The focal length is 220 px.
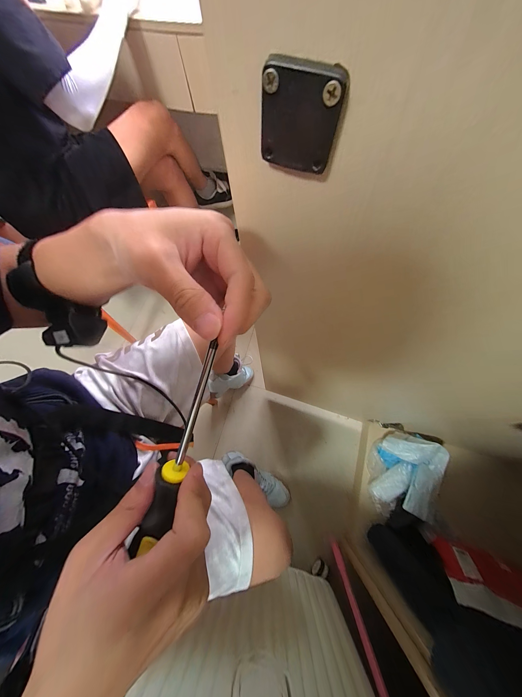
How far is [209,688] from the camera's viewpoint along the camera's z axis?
1.126 feet

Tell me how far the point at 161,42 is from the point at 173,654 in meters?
1.305

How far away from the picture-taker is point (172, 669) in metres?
0.363

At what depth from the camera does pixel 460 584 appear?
61.9cm

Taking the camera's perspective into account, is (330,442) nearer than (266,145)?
No

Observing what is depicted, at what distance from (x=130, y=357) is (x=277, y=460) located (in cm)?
70.5

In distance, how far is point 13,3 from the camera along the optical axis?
14.67 inches

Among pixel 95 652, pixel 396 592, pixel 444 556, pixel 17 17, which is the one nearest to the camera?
pixel 95 652

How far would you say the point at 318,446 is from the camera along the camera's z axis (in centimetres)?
88.6

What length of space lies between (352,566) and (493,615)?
1.069ft

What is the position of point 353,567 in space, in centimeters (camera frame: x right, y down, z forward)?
(28.0, 66.3, 66.6)

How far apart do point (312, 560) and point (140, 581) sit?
34.66 inches

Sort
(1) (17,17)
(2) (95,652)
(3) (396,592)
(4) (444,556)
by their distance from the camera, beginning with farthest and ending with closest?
(4) (444,556), (3) (396,592), (1) (17,17), (2) (95,652)

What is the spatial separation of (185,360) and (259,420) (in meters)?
0.596

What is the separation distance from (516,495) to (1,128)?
1.678 meters

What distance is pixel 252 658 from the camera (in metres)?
0.389

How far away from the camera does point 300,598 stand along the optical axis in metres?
0.612

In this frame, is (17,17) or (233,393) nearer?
(17,17)

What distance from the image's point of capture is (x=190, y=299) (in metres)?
0.118

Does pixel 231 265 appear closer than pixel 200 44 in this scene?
Yes

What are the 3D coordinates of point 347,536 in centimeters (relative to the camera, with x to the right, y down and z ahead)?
(27.8, 60.6, 70.8)

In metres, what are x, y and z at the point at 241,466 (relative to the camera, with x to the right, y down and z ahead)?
(-0.066, 0.407, 0.756)

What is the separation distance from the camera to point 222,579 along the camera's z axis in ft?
1.148
